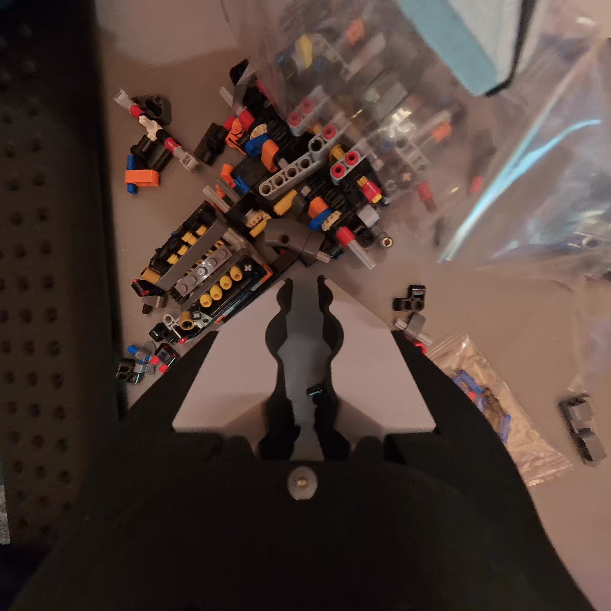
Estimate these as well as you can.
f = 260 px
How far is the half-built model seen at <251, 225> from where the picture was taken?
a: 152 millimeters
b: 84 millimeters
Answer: a: 152 millimeters
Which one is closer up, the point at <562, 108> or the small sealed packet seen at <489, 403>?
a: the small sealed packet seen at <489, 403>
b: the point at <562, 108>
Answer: b: the point at <562, 108>
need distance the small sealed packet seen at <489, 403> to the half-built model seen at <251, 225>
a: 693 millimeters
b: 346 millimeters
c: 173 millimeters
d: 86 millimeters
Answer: c: 173 millimeters
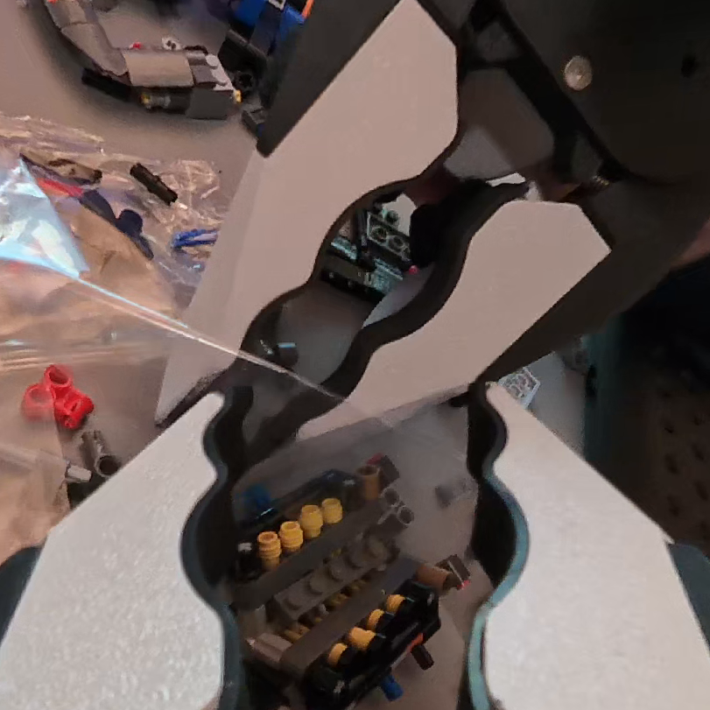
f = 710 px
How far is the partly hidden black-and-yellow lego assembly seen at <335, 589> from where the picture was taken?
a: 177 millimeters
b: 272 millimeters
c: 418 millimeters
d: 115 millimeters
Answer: a: 177 millimeters
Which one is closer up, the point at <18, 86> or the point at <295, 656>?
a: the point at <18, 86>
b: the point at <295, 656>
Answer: b: the point at <295, 656>
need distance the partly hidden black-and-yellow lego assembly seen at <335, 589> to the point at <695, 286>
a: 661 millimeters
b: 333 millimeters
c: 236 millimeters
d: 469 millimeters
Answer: c: 236 millimeters
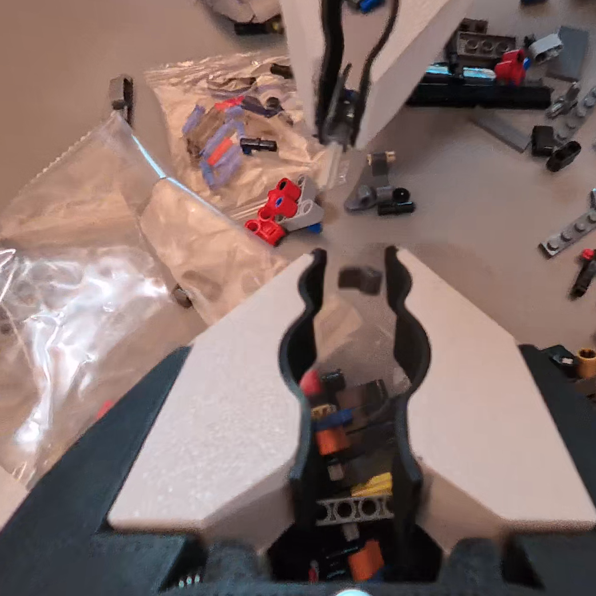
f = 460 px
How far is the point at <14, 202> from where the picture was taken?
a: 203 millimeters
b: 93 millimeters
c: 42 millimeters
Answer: a: 203 millimeters
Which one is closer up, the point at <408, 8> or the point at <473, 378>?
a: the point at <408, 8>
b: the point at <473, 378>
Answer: b: the point at <473, 378>
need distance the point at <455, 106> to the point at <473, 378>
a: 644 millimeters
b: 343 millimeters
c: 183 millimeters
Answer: c: 183 millimeters
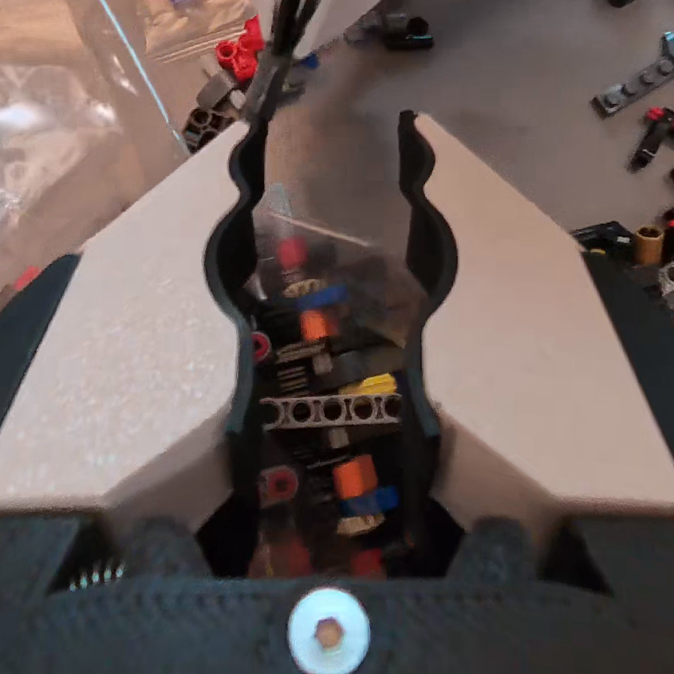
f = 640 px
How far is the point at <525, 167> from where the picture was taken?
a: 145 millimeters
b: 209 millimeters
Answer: b: 209 millimeters
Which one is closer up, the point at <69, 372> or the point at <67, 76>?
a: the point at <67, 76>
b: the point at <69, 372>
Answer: b: the point at <69, 372>
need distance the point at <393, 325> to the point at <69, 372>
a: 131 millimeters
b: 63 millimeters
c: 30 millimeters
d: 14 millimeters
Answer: a: 131 millimeters
